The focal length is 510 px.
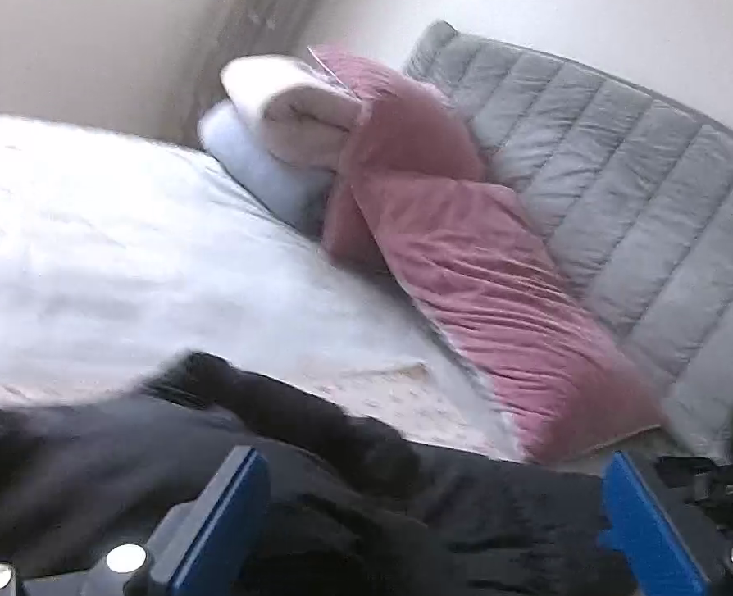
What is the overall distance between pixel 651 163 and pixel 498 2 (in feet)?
2.689

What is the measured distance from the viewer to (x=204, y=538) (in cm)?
8.2

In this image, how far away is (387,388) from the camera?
2.287 feet

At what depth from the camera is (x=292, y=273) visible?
91.5cm

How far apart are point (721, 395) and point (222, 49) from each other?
7.559 ft

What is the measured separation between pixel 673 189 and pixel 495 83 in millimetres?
607

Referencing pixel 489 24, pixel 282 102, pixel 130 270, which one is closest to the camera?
pixel 130 270

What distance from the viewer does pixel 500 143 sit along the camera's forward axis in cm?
126.0

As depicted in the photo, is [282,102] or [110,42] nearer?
[282,102]

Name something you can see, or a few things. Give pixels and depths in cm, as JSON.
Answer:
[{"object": "pink velvet pillow", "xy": [471, 292], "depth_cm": 88.1}]

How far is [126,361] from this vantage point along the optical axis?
538 mm

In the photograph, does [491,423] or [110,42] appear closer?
[491,423]

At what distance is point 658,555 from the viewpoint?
0.247 ft

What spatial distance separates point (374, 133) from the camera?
3.425 feet

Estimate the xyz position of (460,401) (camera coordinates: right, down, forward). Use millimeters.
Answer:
(140, 155, 744)

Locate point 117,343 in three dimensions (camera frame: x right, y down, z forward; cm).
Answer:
(-30.1, 4.8, 55.8)

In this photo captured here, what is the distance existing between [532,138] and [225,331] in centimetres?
92.0

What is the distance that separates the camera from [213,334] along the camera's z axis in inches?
25.63
